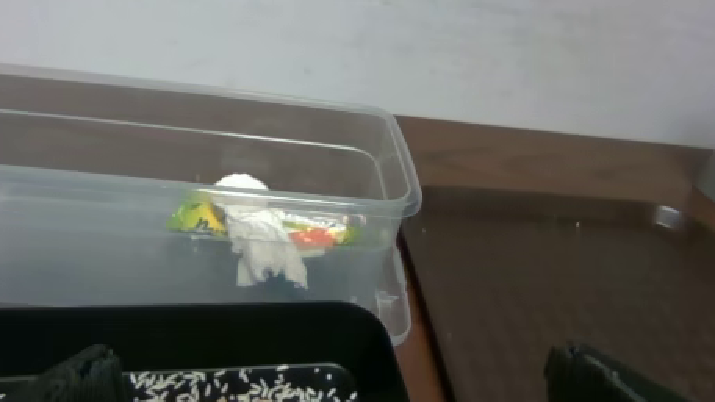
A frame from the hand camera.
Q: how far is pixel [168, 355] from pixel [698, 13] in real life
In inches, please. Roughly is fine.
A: 26 in
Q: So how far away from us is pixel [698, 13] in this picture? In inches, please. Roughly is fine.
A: 23 in
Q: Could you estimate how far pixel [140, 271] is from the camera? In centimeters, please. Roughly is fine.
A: 27 cm
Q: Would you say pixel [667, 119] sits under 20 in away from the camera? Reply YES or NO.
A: NO
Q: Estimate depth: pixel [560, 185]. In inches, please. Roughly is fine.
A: 21 in
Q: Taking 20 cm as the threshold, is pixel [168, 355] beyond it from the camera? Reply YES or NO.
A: YES
